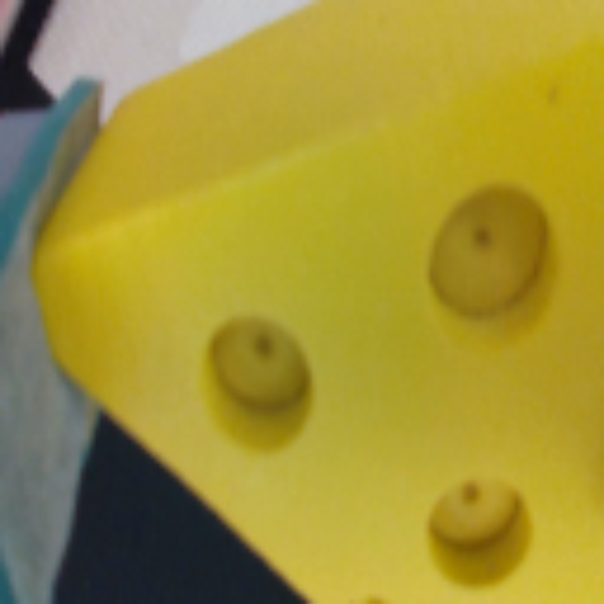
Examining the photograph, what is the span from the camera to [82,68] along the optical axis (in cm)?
21.5

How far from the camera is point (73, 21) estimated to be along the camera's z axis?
0.21 metres

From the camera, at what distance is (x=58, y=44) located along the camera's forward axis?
0.694ft

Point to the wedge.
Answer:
(356, 309)

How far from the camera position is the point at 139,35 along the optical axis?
21.5 cm

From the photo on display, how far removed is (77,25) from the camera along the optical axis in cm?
21.1

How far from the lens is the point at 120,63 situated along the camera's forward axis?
0.22 metres

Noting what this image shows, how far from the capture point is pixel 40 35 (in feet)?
0.69
